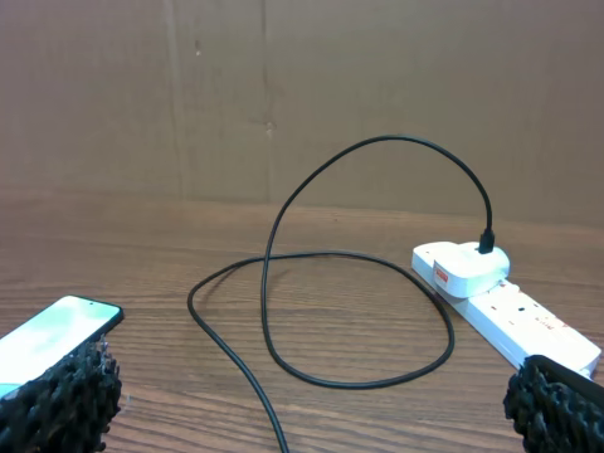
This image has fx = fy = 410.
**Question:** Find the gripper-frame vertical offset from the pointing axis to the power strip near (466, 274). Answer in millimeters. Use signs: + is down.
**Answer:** 127

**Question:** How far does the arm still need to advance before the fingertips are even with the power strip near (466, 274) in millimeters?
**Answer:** 252

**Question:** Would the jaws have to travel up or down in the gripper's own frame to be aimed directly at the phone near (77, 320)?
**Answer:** down

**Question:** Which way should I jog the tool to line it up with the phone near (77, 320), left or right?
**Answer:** left

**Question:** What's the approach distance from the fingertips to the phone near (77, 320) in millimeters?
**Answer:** 233

